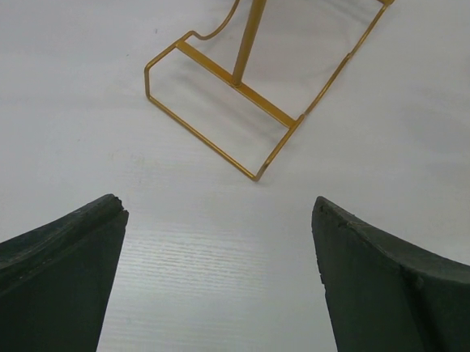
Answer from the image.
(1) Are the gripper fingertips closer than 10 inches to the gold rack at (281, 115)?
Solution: yes
